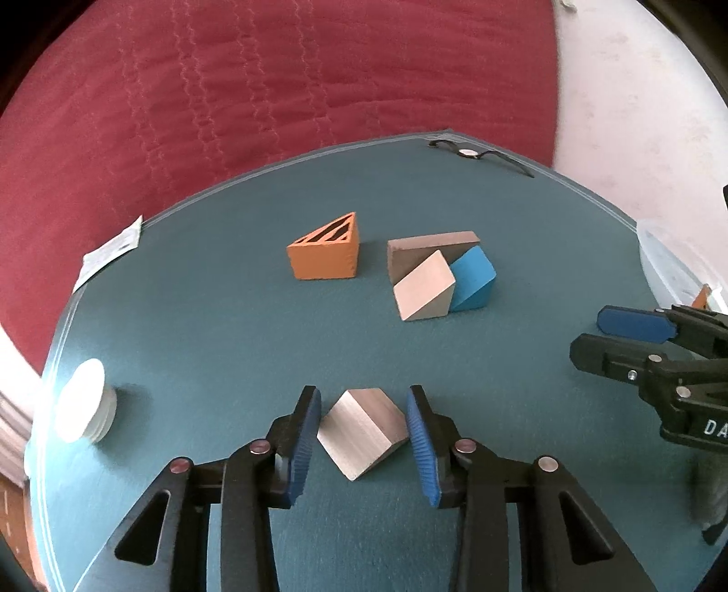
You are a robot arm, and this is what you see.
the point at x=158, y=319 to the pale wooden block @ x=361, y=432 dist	19.2 cm
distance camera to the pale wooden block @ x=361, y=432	10.6 cm
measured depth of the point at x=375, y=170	33.1 cm
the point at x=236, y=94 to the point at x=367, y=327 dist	45.2 cm
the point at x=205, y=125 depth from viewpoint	32.1 cm
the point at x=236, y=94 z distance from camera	30.9 cm
